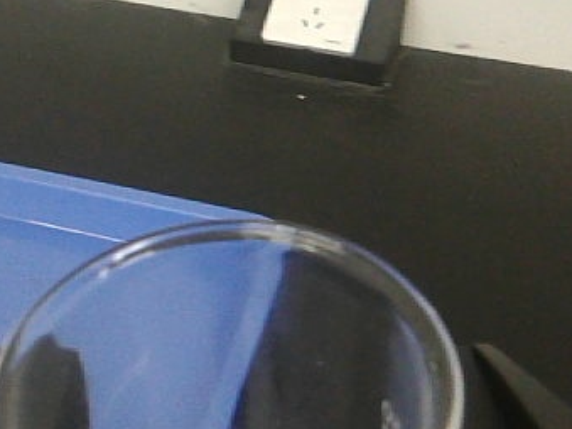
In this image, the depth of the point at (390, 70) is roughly 75.5 cm.
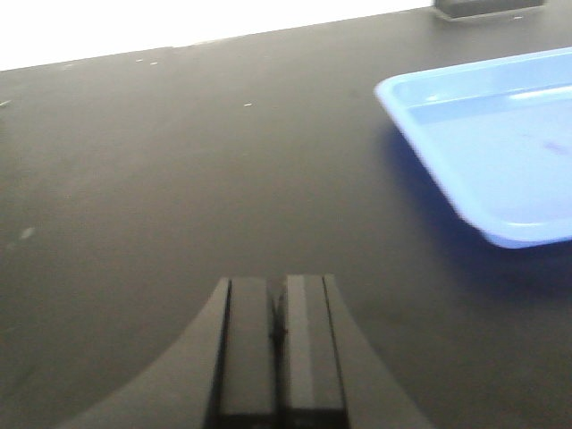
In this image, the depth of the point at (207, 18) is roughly 74.8 cm.
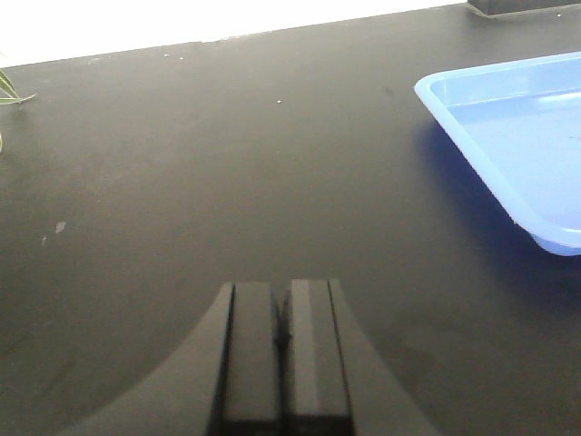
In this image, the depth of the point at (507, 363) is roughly 22.8 cm.
